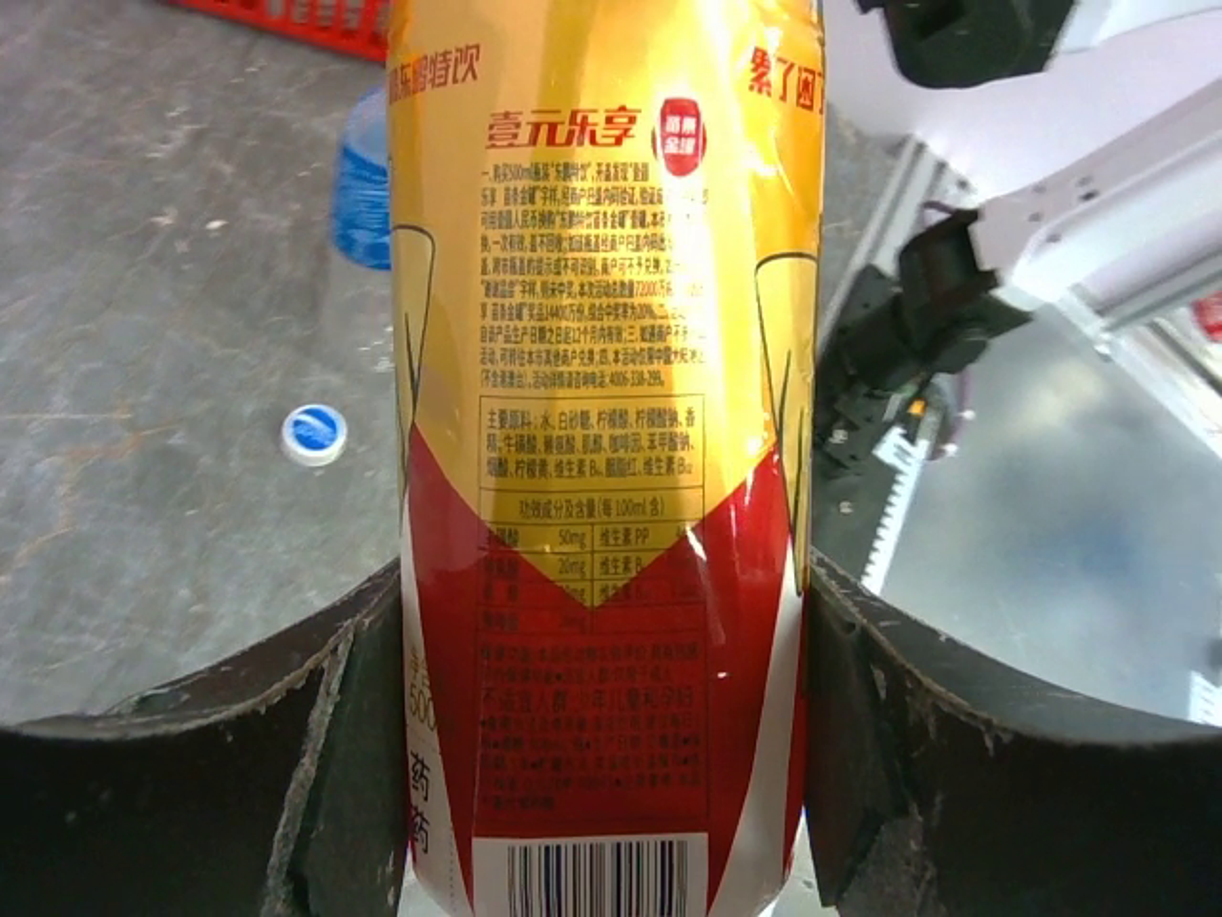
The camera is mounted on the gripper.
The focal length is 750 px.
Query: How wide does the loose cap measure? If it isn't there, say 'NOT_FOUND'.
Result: 1.3 inches
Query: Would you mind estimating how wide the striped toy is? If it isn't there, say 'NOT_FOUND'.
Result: NOT_FOUND
